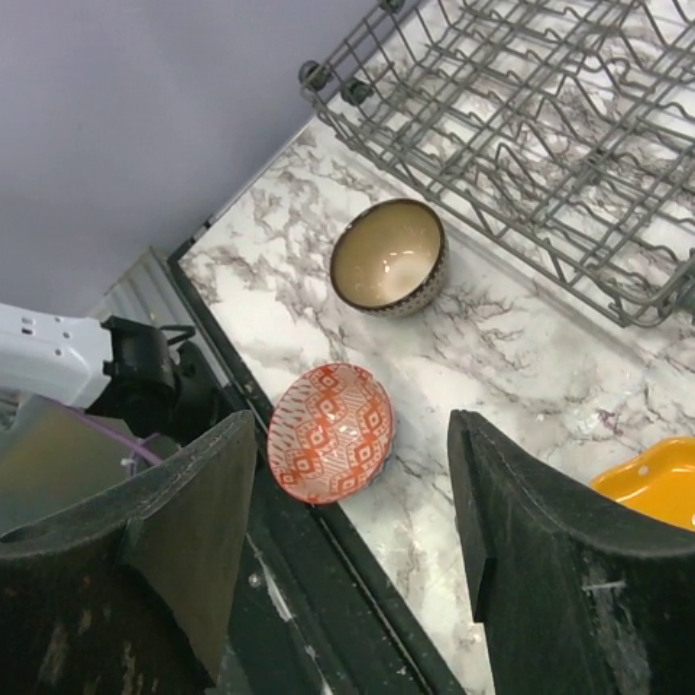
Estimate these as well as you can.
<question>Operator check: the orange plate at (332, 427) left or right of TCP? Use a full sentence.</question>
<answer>The lateral correction needed for the orange plate at (332, 427) is to the left.</answer>
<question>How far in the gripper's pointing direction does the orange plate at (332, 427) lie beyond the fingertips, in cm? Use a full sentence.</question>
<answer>The remaining forward travel before the fingers are even with the orange plate at (332, 427) is 19.9 cm.</answer>
